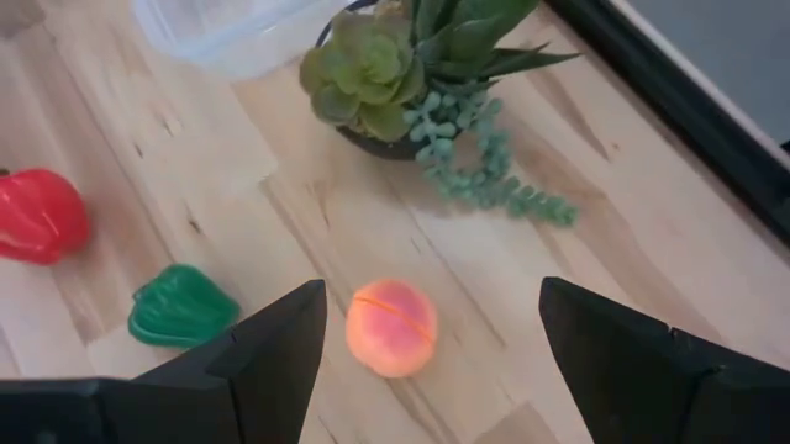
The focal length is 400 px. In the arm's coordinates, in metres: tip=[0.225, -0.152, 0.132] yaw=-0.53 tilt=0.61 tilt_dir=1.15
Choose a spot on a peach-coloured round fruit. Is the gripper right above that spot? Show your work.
Peach-coloured round fruit: at (390, 322)
Where the gripper would land: (431, 309)
Error right in the picture ≈ -0.021 m
Error up in the picture ≈ -0.008 m
Picture right, in the arm's axes = (cos(yaw), sin(yaw)) = (cos(-0.53), sin(-0.53)) = (0.863, -0.506)
Picture up, in the arm's axes = (-sin(yaw), cos(yaw)) = (0.506, 0.863)
Move = error right × picture right + error up × picture up = -0.021 × (0.863, -0.506) + (-0.008) × (0.506, 0.863) = (-0.022, 0.004) m
Goal = tip + move = (0.225, -0.152) + (-0.022, 0.004) = (0.203, -0.148) m
Length of the move = √((-0.022)² + 0.004²) = 0.022 m
Lined up (within 0.02 m)? 0.022 ≥ 0.02, so no
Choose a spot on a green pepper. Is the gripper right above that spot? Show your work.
Green pepper: at (185, 310)
Where the gripper would land: (431, 309)
Error right in the picture ≈ -0.138 m
Error up in the picture ≈ -0.002 m
Picture right, in the arm's axes = (cos(yaw), sin(yaw)) = (cos(-0.53), sin(-0.53)) = (0.863, -0.506)
Picture up, in the arm's axes = (-sin(yaw), cos(yaw)) = (0.506, 0.863)
Move = error right × picture right + error up × picture up = -0.138 × (0.863, -0.506) + (-0.002) × (0.506, 0.863) = (-0.120, 0.068) m
Goal = tip + move = (0.225, -0.152) + (-0.120, 0.068) = (0.105, -0.084) m
Length of the move = √((-0.120)² + 0.068²) = 0.138 m
Lined up (within 0.02 m)? 0.138 ≥ 0.02, so no
